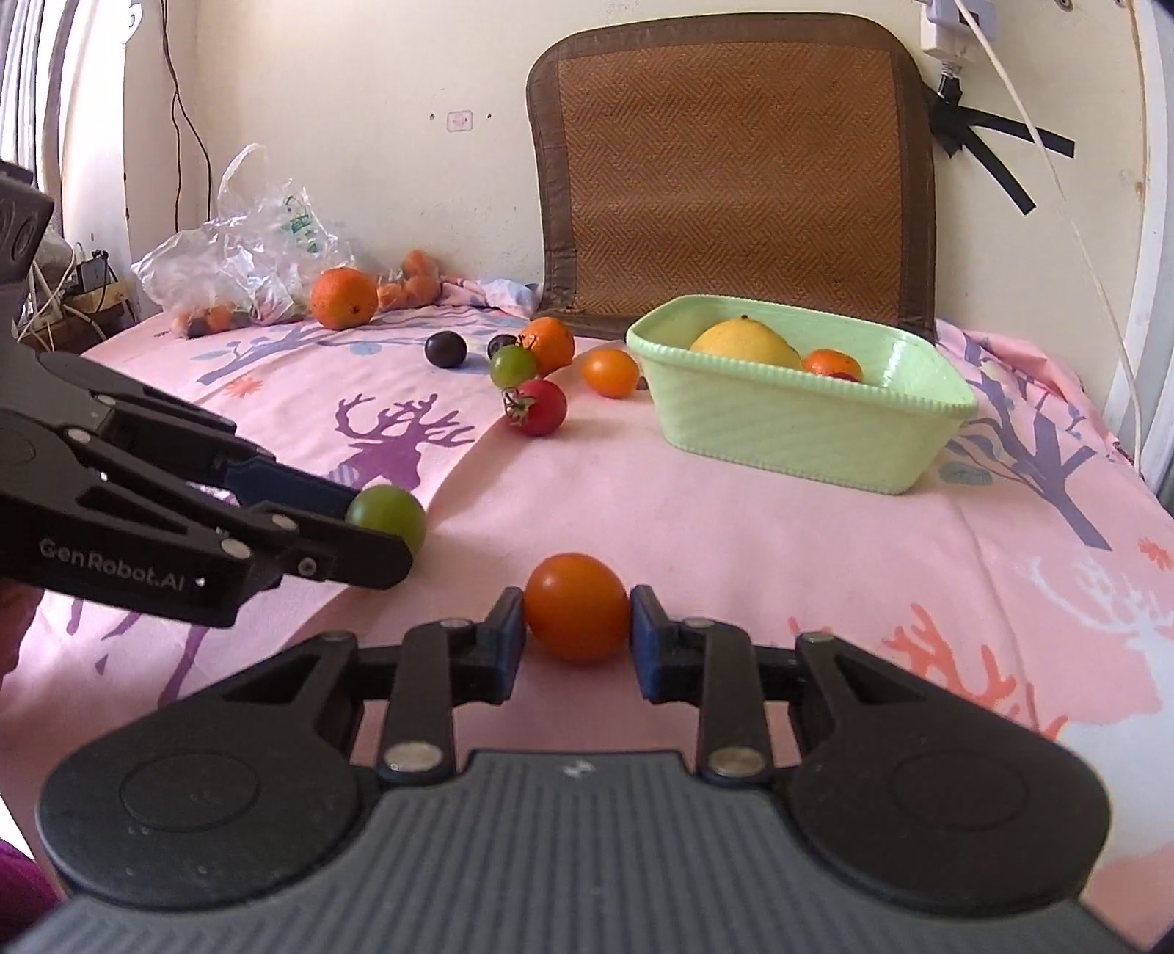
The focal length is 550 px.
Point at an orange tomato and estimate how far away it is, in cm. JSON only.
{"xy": [577, 604], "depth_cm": 13.2}
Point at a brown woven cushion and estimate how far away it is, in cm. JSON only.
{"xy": [731, 153], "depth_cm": 42.8}
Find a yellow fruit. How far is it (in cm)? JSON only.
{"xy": [743, 339], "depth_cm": 23.8}
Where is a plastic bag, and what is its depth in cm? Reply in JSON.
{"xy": [250, 266], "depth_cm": 52.3}
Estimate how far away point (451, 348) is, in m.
0.37
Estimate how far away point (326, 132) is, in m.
0.58
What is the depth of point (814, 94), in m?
0.37
